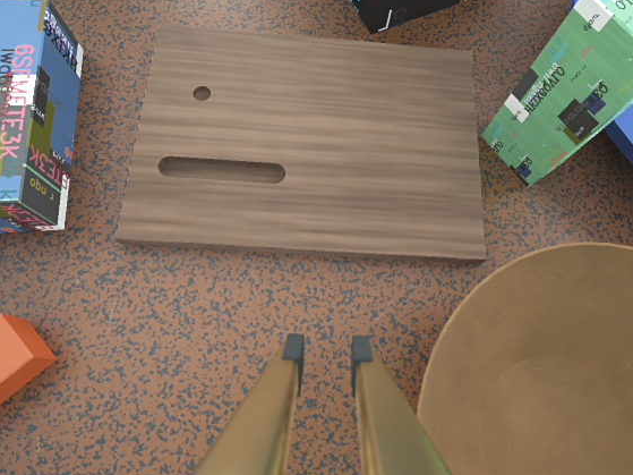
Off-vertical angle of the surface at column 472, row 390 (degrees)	48 deg
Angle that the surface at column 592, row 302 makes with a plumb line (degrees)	43 deg
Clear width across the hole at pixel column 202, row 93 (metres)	0.01 m
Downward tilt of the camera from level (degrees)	72 deg
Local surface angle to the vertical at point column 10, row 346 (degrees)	90 deg
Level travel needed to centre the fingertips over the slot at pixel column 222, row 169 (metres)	0.11 m
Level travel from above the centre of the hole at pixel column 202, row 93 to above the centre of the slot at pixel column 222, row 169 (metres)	0.05 m
